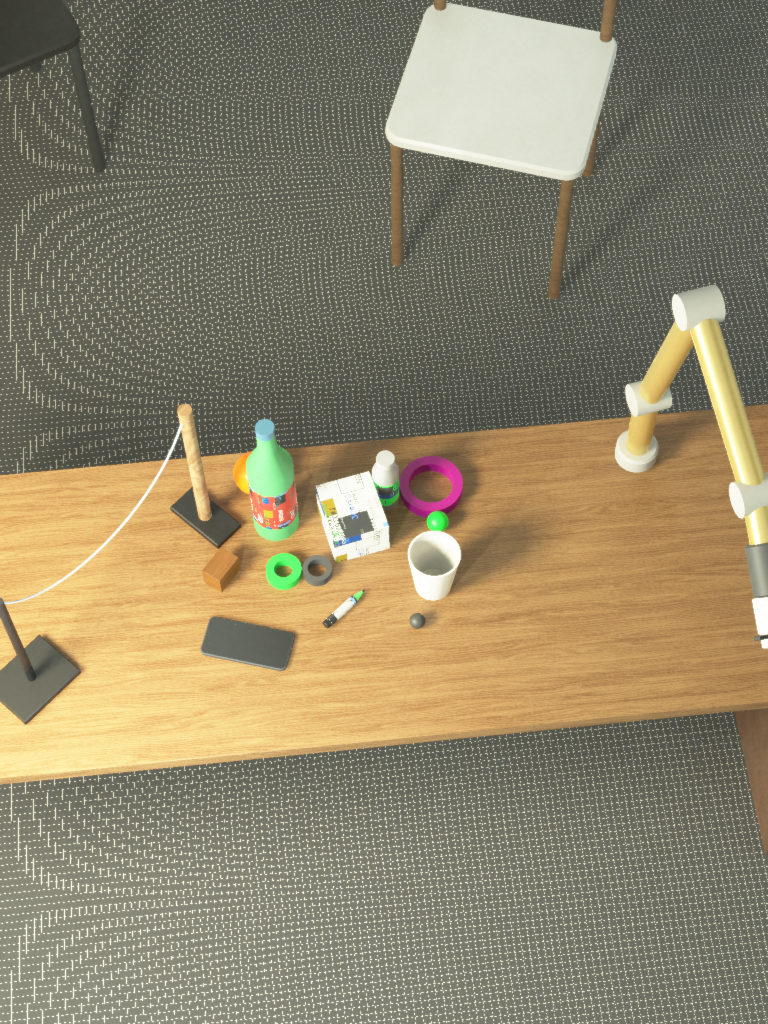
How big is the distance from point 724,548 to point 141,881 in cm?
135.2

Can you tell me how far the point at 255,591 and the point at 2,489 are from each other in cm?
48.2

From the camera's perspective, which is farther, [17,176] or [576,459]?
[17,176]

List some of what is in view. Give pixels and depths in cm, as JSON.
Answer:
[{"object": "box", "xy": [352, 517], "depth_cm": 295.2}, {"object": "bottle", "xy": [386, 479], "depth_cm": 296.2}]

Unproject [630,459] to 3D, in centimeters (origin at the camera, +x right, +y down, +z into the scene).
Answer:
(41.9, -8.9, 305.2)

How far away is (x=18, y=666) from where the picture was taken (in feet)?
9.503

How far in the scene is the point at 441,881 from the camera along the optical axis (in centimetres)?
353.6

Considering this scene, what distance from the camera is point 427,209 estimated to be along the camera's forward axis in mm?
4349

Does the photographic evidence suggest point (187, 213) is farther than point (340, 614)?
Yes

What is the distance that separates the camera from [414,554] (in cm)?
292.2

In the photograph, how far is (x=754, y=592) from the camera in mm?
2613

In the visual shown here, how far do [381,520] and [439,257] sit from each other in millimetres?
1473

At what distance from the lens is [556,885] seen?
353.0 cm

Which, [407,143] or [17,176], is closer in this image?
[407,143]

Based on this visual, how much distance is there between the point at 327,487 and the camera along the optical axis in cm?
298.0

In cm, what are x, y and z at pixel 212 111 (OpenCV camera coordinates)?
(-43.0, -100.5, 450.6)

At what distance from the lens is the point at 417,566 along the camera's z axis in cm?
295.7

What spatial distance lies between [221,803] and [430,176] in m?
1.670
